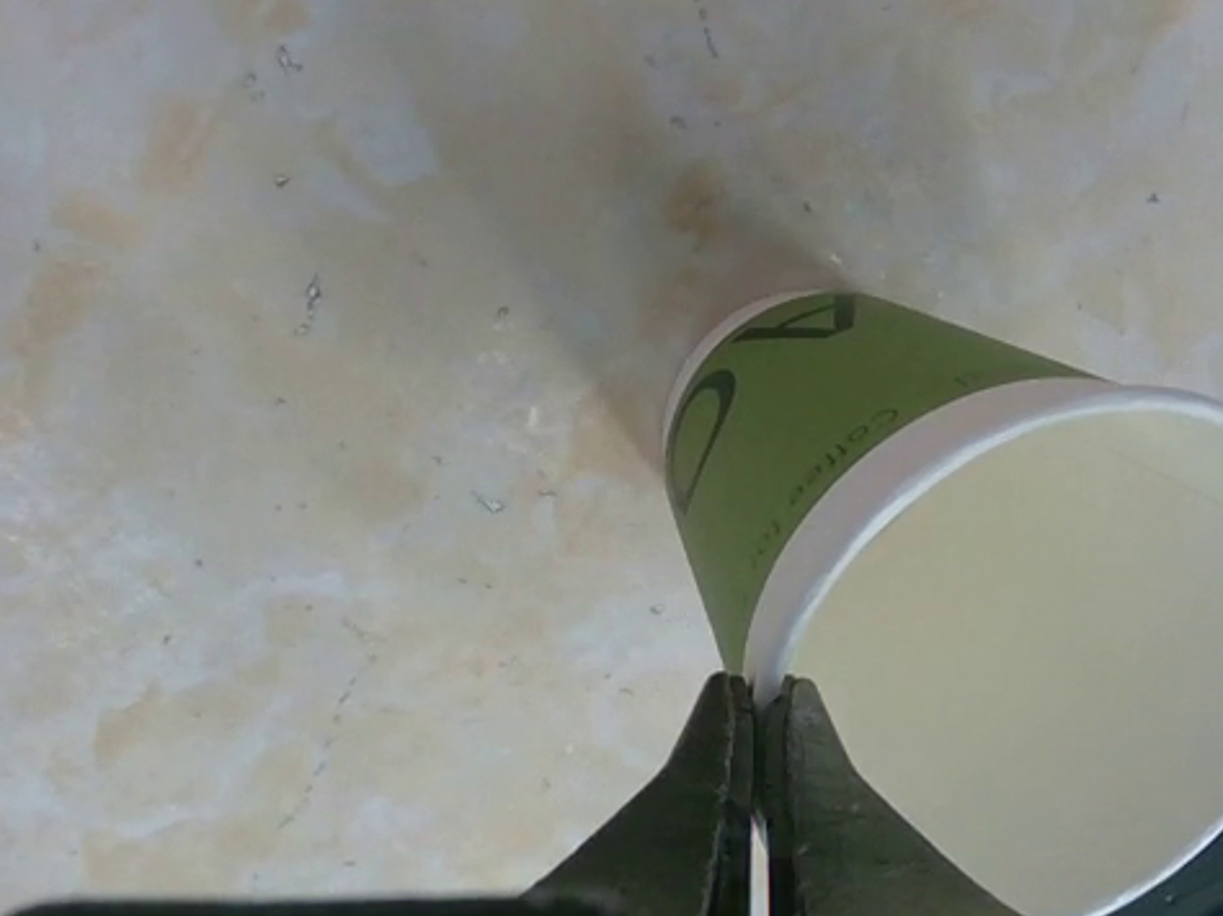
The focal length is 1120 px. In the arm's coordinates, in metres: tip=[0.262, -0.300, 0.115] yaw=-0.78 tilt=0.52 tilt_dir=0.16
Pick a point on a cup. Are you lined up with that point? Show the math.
Cup: pixel (1015, 543)
Spot straight below the gripper: (675, 561)
Gap right in the picture ≈ 0.050 m
Gap up in the picture ≈ 0.006 m
Picture right, in the arm's axes = (cos(yaw), sin(yaw)) = (cos(-0.78), sin(-0.78)) = (0.711, -0.703)
Picture up, in the arm's axes = (-sin(yaw), cos(yaw)) = (0.703, 0.711)
Move = gap right · picture right + gap up · picture up = 0.050 · (0.711, -0.703) + 0.006 · (0.703, 0.711) = (0.040, -0.031) m
Target = tip + move = (0.262, -0.300) + (0.040, -0.031) = (0.302, -0.331) m
Length of the move = √(0.040² + (-0.031)²) = 0.051 m
Lined up (within 0.02 m)? 0.051 ≥ 0.02, so no
